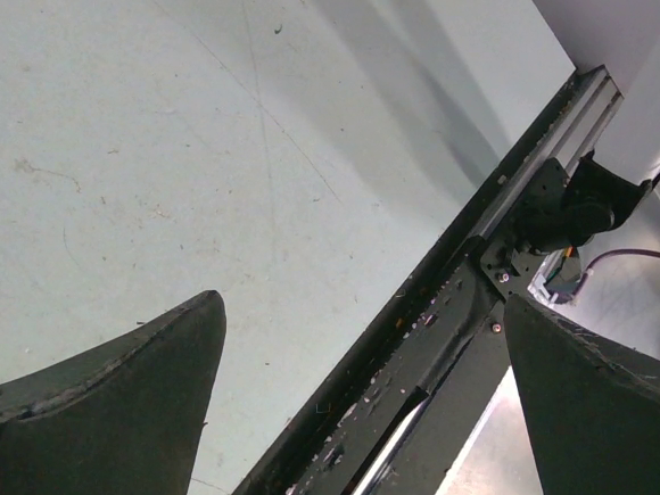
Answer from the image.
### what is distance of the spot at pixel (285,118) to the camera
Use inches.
roughly 17.2 inches

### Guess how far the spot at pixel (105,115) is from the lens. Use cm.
roughly 37.2 centimetres

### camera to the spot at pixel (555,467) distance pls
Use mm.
roughly 99 millimetres

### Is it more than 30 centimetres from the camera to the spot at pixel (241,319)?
yes

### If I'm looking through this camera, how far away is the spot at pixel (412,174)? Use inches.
roughly 19.4 inches

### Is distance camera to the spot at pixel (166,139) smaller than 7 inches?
no

